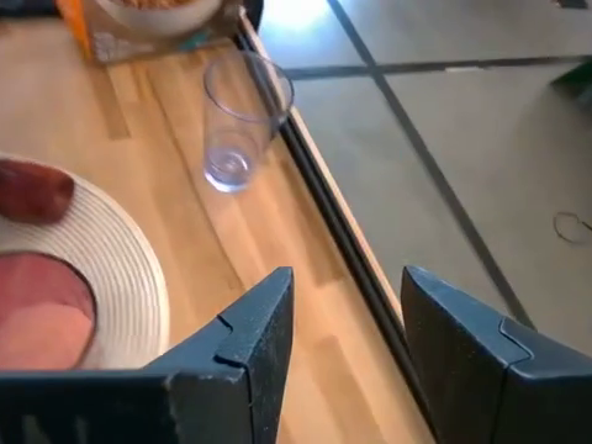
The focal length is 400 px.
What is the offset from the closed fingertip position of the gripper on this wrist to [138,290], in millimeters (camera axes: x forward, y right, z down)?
(303, -173, 50)

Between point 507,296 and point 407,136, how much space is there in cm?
86.3

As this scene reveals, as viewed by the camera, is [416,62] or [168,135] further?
[416,62]

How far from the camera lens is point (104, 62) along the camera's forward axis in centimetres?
51.6

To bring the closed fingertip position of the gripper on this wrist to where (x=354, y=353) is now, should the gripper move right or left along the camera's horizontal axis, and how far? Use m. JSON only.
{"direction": "right", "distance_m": 0.049}

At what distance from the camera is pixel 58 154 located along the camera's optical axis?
0.455 meters

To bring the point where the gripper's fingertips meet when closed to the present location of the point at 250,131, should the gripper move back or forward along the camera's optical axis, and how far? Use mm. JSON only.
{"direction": "forward", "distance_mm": 266}

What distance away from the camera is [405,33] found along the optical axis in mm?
2365

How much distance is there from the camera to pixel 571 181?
7.054ft

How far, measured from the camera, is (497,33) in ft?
8.881

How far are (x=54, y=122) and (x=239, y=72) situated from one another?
0.736ft

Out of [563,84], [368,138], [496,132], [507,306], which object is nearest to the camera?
[507,306]

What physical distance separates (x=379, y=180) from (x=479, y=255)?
0.544 meters

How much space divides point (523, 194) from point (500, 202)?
0.188m

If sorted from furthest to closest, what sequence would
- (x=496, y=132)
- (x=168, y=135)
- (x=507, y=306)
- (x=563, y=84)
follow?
(x=563, y=84)
(x=496, y=132)
(x=507, y=306)
(x=168, y=135)

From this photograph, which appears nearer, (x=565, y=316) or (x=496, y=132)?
(x=565, y=316)

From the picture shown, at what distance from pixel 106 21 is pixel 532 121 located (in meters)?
2.486

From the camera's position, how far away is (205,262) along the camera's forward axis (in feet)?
1.470

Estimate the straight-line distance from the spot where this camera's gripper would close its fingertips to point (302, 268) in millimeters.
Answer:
371

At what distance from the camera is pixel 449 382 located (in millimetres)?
78

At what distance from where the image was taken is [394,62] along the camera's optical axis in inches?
86.38

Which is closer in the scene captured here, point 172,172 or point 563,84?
point 172,172

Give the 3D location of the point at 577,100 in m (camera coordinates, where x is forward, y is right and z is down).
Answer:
(2.583, 1.898, -0.818)

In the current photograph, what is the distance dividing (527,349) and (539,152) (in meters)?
2.548

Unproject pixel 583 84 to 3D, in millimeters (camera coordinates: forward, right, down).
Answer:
(2565, 1929, -922)

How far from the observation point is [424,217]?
1.726 m

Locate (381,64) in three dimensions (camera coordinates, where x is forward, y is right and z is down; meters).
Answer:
(2.149, 0.464, -0.848)
